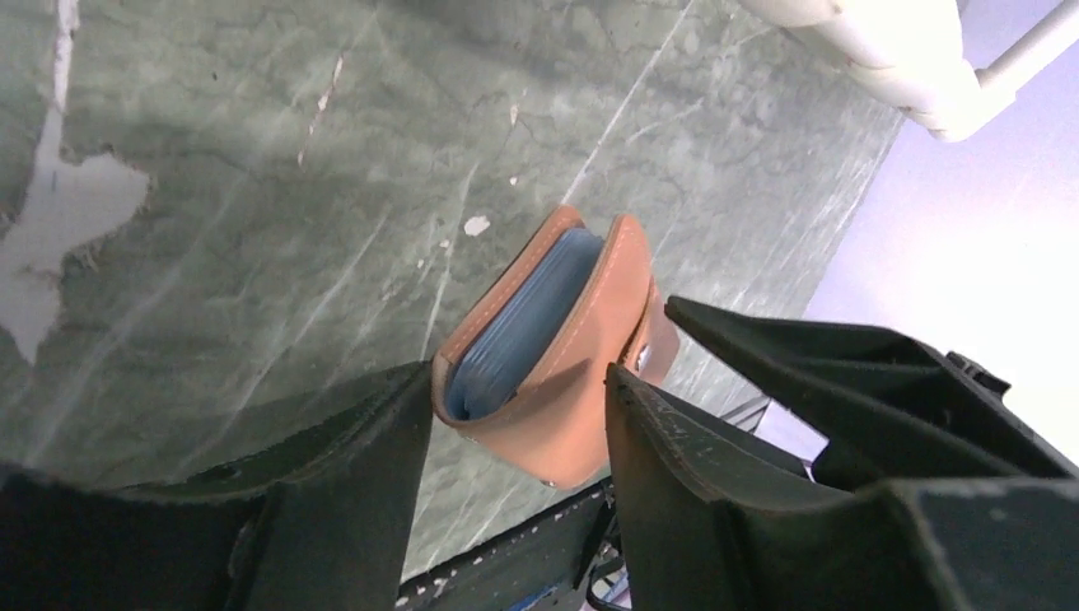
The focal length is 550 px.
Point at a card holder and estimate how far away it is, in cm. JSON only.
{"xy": [560, 369], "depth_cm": 14.8}
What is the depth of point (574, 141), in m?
0.155
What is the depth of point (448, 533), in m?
0.206
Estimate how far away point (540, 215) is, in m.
0.159
